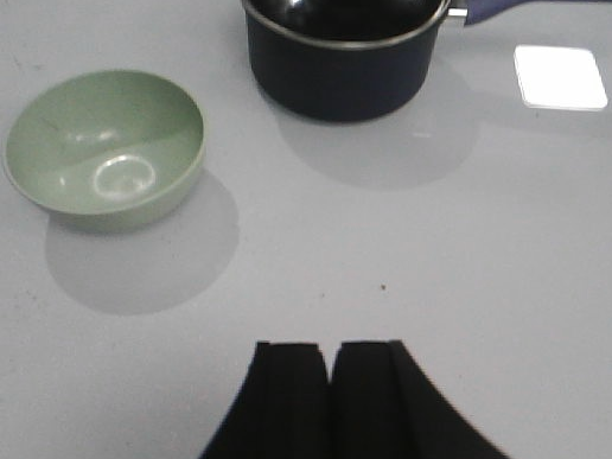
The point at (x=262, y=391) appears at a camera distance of 9.6 cm.
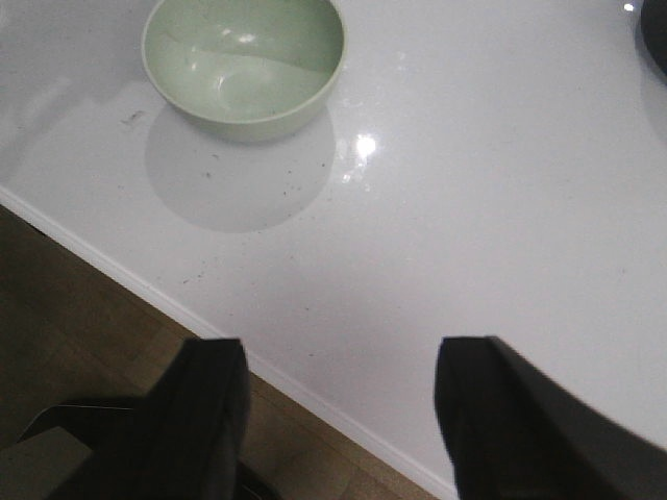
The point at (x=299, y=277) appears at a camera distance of 33.5 cm.
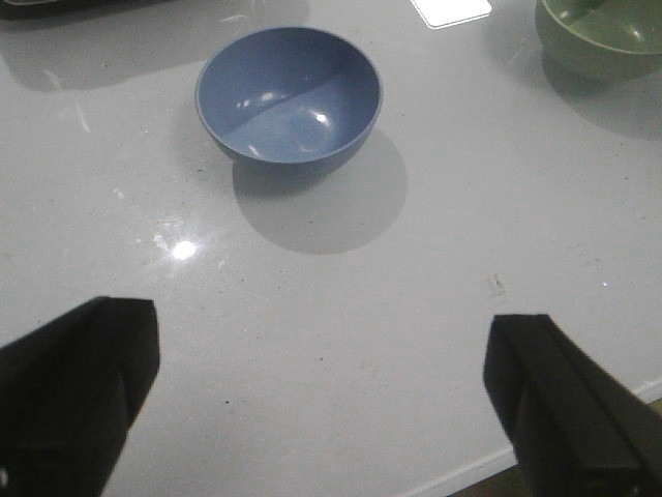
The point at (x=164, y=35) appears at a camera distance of 47.9 cm.
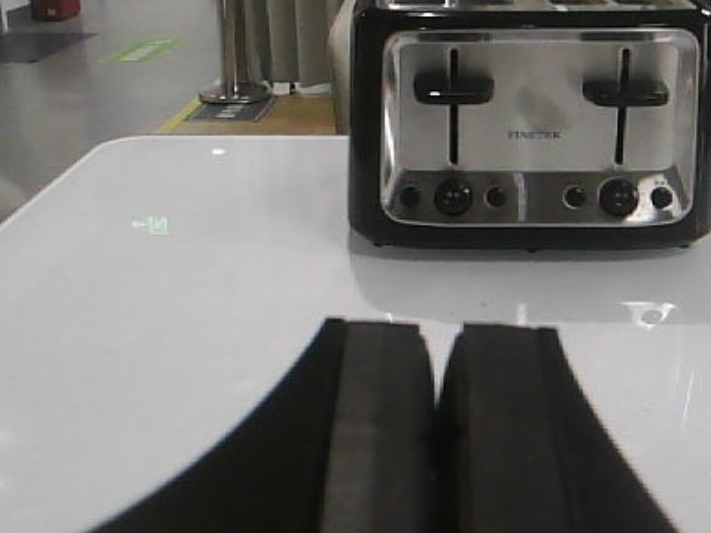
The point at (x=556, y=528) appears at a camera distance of 7.9 cm.
